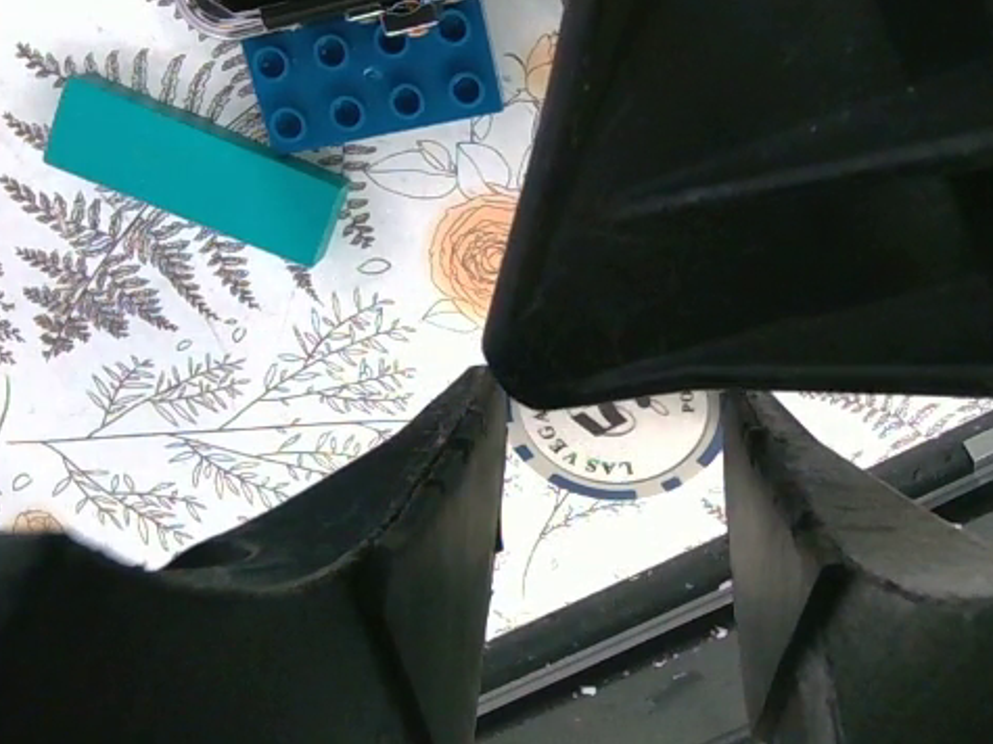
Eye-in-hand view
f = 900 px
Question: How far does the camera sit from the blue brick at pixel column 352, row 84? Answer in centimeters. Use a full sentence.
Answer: The distance between the lens and the blue brick at pixel column 352, row 84 is 23.6 cm.

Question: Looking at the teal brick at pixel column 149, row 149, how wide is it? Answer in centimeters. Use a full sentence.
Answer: Width-wise, the teal brick at pixel column 149, row 149 comes in at 2.7 cm.

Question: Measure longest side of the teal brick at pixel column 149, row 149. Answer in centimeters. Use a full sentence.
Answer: Judging from the image, the teal brick at pixel column 149, row 149 is about 7.6 cm long.

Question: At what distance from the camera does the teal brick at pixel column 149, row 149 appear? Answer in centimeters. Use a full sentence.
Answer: The camera sees the teal brick at pixel column 149, row 149 at a depth of 23.6 cm.

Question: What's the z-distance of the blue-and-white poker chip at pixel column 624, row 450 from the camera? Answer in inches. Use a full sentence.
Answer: From where the picture was taken, the blue-and-white poker chip at pixel column 624, row 450 is about 11.0 in away.

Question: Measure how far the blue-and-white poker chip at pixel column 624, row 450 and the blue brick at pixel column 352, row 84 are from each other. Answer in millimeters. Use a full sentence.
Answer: From the blue-and-white poker chip at pixel column 624, row 450 to the blue brick at pixel column 352, row 84 it is 134 mm.

